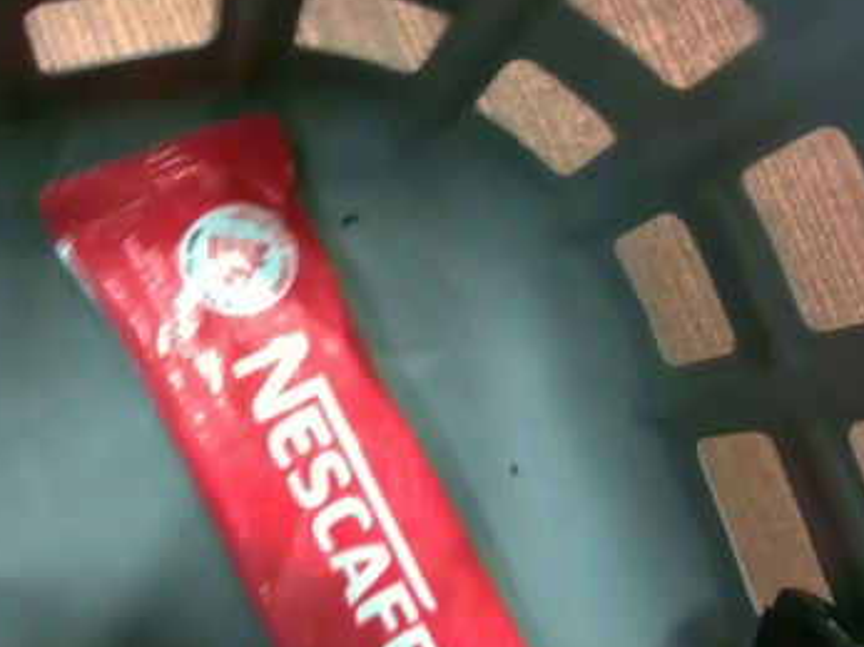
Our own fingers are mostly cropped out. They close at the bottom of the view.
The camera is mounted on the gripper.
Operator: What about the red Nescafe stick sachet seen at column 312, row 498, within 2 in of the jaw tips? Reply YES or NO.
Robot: YES
